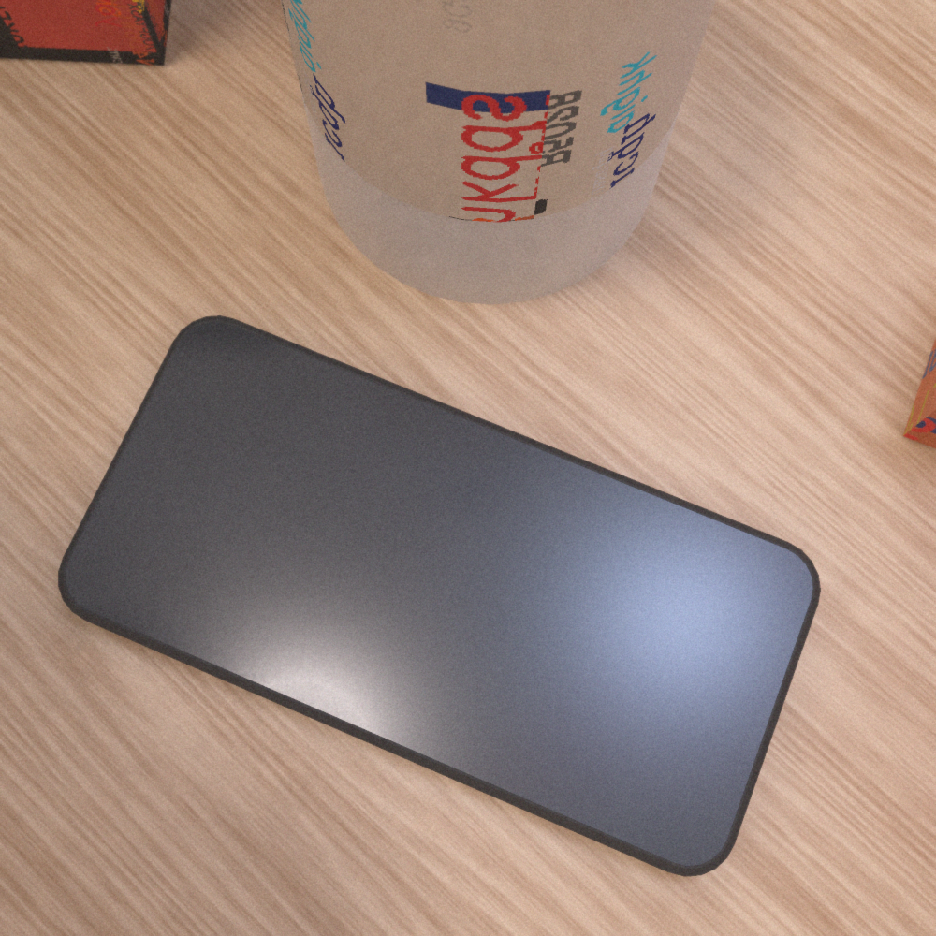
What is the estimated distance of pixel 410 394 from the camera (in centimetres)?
25.5

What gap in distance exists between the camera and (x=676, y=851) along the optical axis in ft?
0.763

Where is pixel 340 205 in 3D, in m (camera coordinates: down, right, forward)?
(-0.054, -0.026, 0.259)

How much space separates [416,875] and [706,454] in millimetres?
103

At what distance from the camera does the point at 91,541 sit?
246 millimetres

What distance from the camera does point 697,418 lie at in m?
0.263

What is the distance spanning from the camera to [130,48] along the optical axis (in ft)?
0.904

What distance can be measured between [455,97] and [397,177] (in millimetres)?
34

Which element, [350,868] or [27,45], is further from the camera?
[27,45]

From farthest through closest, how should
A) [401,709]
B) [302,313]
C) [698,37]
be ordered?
[302,313], [401,709], [698,37]

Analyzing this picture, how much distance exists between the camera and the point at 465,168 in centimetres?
21.1

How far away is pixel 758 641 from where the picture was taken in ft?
0.796

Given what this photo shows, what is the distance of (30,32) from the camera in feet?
0.890

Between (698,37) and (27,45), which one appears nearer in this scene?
(698,37)

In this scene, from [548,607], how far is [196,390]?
0.274 ft

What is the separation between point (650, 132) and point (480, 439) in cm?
6.9

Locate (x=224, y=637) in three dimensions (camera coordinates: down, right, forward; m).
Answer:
(0.033, -0.047, 0.242)

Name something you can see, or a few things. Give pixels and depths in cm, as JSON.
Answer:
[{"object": "phone", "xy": [447, 592], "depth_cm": 24.4}]
